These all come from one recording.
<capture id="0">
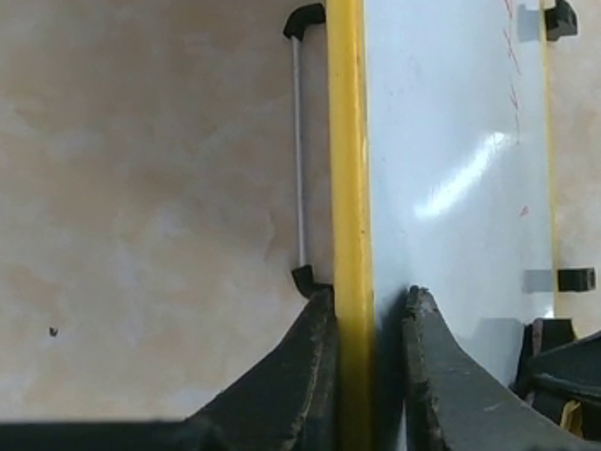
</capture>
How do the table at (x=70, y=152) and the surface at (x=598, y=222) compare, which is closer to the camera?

The table at (x=70, y=152).

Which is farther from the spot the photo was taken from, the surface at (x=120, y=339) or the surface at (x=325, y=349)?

The surface at (x=120, y=339).

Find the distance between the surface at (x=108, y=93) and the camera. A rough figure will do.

About 34cm.

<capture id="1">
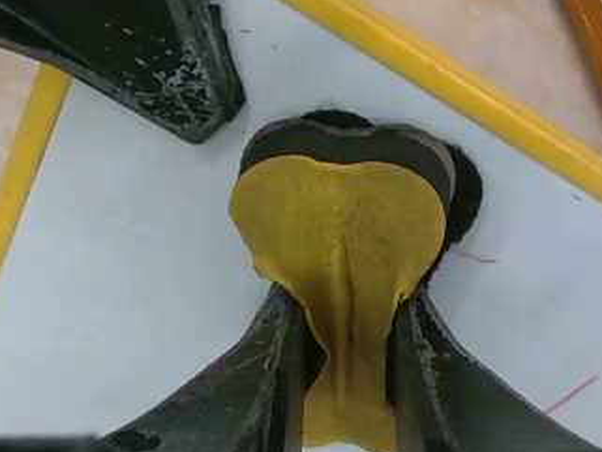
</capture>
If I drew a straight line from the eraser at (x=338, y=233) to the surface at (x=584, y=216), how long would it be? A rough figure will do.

About 5cm.

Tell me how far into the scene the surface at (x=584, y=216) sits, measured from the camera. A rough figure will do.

About 13cm.

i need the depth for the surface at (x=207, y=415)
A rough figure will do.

About 8cm.

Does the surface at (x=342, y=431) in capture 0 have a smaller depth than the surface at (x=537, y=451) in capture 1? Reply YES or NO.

NO.

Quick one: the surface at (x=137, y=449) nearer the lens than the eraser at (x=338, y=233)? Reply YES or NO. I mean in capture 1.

YES.

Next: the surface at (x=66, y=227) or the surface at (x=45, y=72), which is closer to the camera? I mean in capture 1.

The surface at (x=45, y=72).

